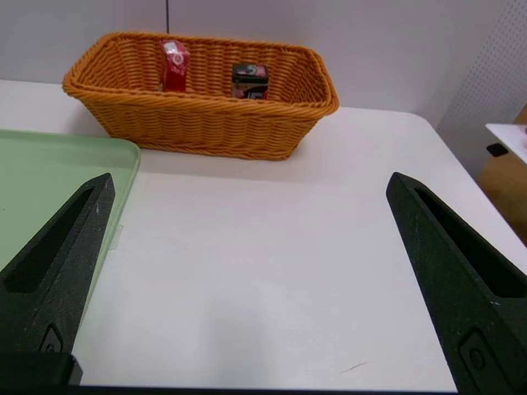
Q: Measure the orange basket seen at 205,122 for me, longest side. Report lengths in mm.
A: 281 millimeters
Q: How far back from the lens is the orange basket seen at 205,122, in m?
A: 0.389 meters
